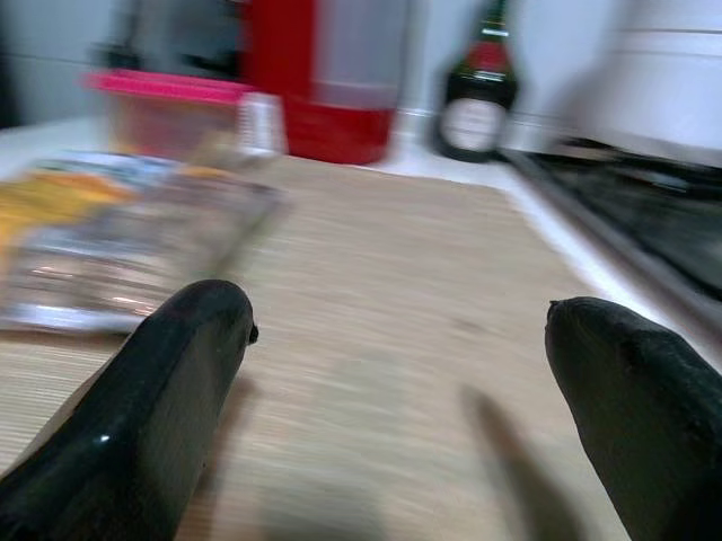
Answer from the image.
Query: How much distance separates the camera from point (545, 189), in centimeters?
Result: 40.1
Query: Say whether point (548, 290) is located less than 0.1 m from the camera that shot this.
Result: no
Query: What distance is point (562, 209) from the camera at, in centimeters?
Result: 35.9
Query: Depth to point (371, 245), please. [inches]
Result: 9.7
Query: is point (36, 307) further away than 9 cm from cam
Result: yes
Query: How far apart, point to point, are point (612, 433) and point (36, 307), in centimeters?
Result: 14.2
